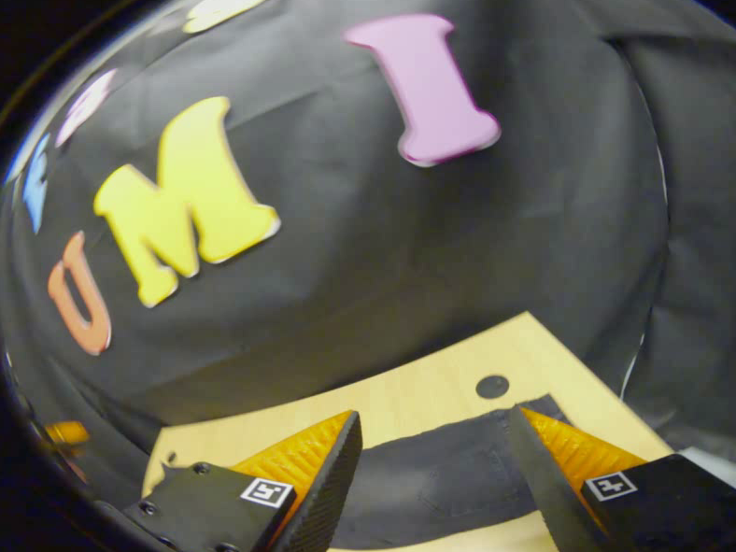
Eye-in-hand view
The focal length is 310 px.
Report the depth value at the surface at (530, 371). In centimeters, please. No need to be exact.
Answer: Looks like 38 centimeters.
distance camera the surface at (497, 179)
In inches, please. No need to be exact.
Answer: Depth: 16 inches.
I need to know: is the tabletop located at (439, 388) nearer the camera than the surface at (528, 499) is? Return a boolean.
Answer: false
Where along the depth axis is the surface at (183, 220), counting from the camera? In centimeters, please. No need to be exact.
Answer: It's roughly 42 centimeters from the lens.
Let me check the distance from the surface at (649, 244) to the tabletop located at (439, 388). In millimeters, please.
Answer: 528 millimeters or so.
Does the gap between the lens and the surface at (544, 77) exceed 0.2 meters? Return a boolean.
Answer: true
